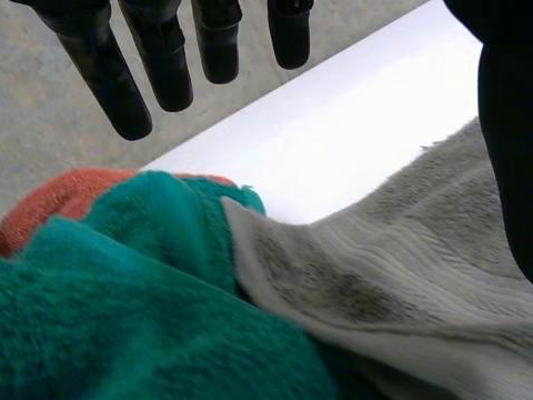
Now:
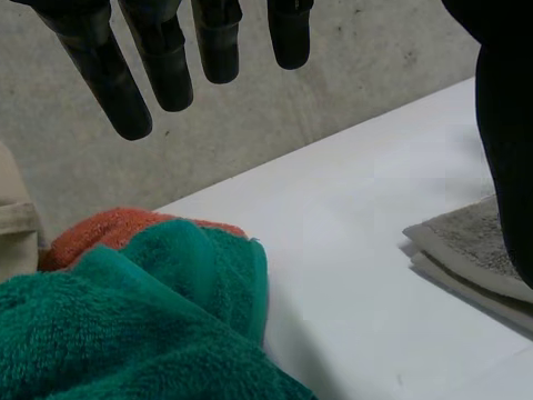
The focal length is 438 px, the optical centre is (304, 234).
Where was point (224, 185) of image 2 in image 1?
[198, 139]
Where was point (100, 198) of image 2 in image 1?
[60, 171]
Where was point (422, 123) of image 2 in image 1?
[408, 42]
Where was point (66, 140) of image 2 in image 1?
[7, 109]
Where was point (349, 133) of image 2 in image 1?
[327, 65]
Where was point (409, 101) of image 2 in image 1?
[387, 22]
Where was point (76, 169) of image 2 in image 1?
[25, 141]
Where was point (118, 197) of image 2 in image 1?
[80, 167]
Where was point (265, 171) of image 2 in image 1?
[241, 118]
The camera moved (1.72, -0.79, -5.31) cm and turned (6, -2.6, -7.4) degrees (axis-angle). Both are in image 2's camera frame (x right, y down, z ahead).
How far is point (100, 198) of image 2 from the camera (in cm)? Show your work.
In image 1: (60, 171)
Lens distortion: small
Corrected for the turn = (60, 171) rotated by (-6, 2.6, 7.4) degrees = (95, 190)
Parallax in y = 190 - 198 = -8 px, too small to triangulate
Depth ~ 64.9 cm
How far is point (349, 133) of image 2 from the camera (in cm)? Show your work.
In image 1: (327, 65)
Lens distortion: small
Corrected for the turn = (327, 65) rotated by (-6, 2.6, 7.4) degrees = (364, 121)
Parallax in x = 364 - 349 = 15 px
Pixels from centre = 364 - 304 = 60 px
Depth = (focal length * move right - pixels from centre * move ahead) / parallax = (438 * 1.72 - 60 * (-5.31)) / 15 = (753.36 - (-318.6)) / 15 = 1071.96 / 15 = 71.5 cm
